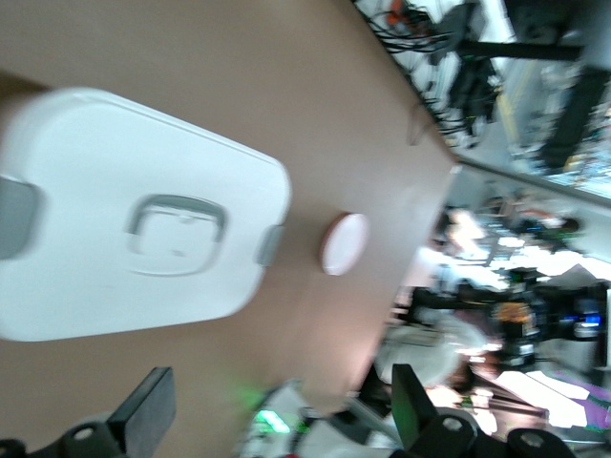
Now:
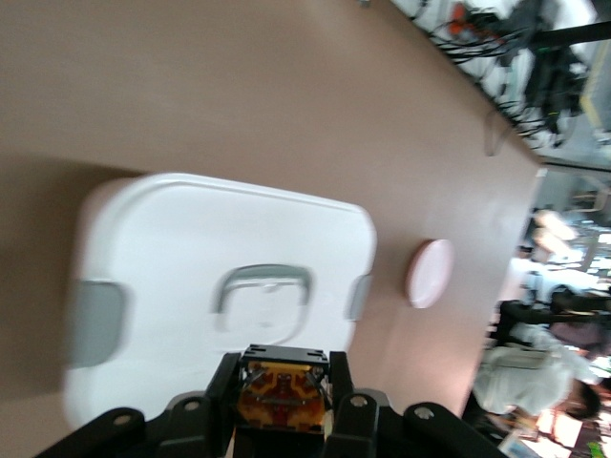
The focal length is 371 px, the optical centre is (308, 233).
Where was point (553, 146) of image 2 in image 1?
[468, 147]
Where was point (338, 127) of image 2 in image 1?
[272, 89]
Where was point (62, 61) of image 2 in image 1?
out of view
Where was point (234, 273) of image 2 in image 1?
[151, 198]
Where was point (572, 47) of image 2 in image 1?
[492, 60]
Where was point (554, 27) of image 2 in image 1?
[479, 39]
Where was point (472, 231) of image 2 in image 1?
[387, 212]
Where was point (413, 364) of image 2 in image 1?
[321, 327]
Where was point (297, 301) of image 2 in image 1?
[211, 237]
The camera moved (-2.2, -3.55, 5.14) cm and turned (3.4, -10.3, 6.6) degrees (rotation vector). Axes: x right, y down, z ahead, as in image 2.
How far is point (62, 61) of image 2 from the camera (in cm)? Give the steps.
In image 1: out of view, so can't triangulate
Estimated depth ≈ 34.0 cm
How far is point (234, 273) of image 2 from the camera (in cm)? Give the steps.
In image 1: (151, 198)
Lens distortion: small
Corrected for the turn = (151, 198) rotated by (-3.4, 10.3, -6.6) degrees = (223, 235)
Disparity in y = 235 - 273 = -38 px
Pixels from centre = 235 - 233 = 2 px
Depth = (focal length × move down - pixels from centre × move ahead) / disparity = (371 × (-3.55) - 2 × 5.14) / (-38) = (-1317.05 - 10.28) / (-38) = -1327.33 / (-38) = 34.9 cm
